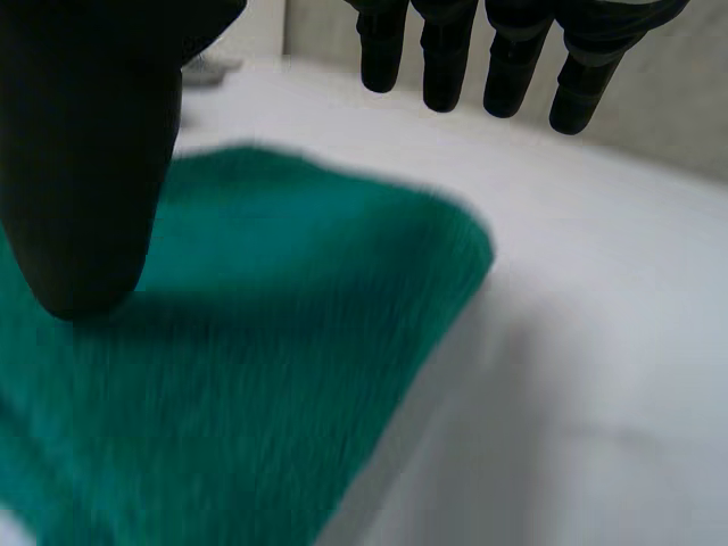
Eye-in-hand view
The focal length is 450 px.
Tell me the distance from the viewpoint to the spot at pixel (x=612, y=496). I need it in centimetres. 15.8 centimeters
What's the distance to the spot at pixel (x=282, y=137) from the camera position in centimetres? 45.7 centimeters
Find the depth of the spot at pixel (x=572, y=378). I need it in centimetres. 20.7 centimeters
Depth reading at the spot at pixel (x=696, y=224) in centimetres? 41.4 centimeters
Find the depth of the spot at pixel (x=420, y=515). I need it in centimetres. 14.2 centimeters
